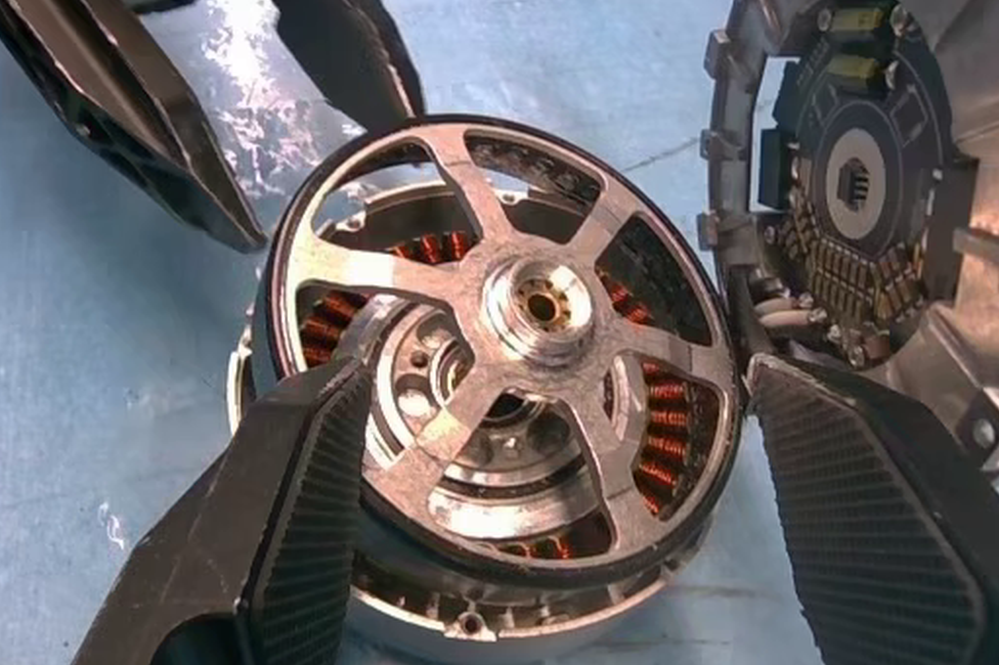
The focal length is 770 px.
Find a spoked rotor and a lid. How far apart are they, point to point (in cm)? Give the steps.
Spoked rotor: at (505, 390), depth ≈ 12.4 cm
Lid: at (915, 139), depth ≈ 10.0 cm
Gap across the image ≈ 6.4 cm
Depth gap = 12.4 - 10.0 = 2.4 cm
Total distance = √(gap across the image² + depth gap²) = √(6.4² + 2.4²) = 6.8 cm
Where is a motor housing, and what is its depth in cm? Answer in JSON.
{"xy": [444, 619], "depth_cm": 11.6}
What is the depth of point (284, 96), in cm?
22.1
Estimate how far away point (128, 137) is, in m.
0.151
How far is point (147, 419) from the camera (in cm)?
16.1
